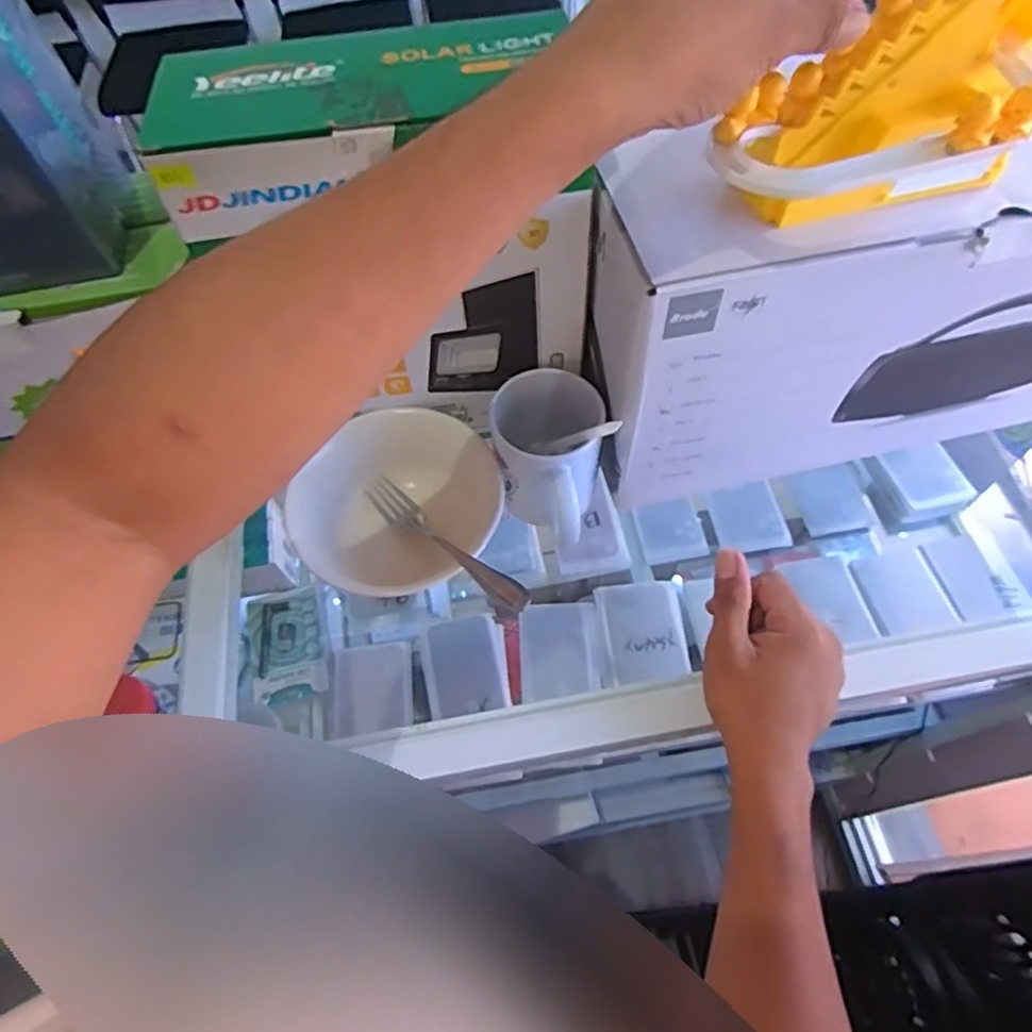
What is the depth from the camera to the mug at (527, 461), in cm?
49.6
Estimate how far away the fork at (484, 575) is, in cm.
47.6
